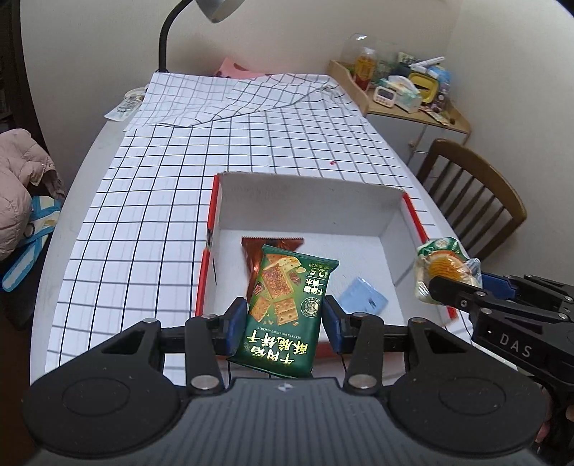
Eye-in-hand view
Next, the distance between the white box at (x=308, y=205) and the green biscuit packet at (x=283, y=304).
0.258m.

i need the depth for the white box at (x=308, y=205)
0.391m.

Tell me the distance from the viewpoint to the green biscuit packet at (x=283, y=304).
0.150m.

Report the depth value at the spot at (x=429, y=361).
0.063m.

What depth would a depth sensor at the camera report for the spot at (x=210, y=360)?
0.070m.

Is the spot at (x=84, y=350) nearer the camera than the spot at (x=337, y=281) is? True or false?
True.

